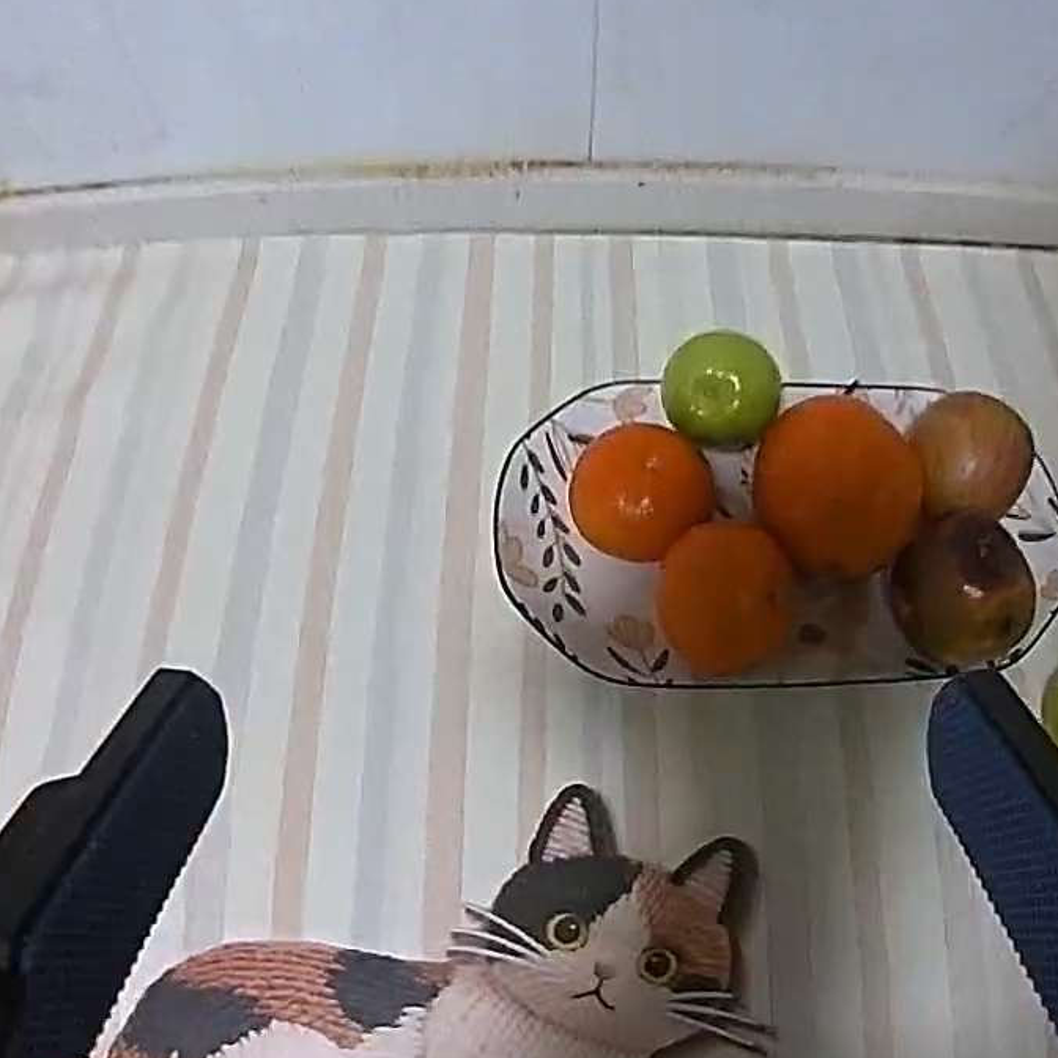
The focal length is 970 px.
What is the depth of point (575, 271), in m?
0.555
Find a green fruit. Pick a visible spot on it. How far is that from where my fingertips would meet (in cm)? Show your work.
Where the fingertips would meet: at (570, 658), depth ≈ 13.1 cm
Green fruit: at (718, 384), depth ≈ 41.6 cm
Ahead = object depth - fingertip depth = 41.6 - 13.1 = 28.5 cm
Right of the fingertips ≈ 6.4 cm
Down from the fingertips ≈ -4.4 cm
Distance = √(ahead² + right² + down²) = √(28.5² + 6.4² + (-4.4)²) = 29.5 cm
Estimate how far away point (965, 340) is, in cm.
53.1
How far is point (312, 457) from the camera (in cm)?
47.7
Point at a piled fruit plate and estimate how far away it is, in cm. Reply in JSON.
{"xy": [876, 534], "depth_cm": 38.6}
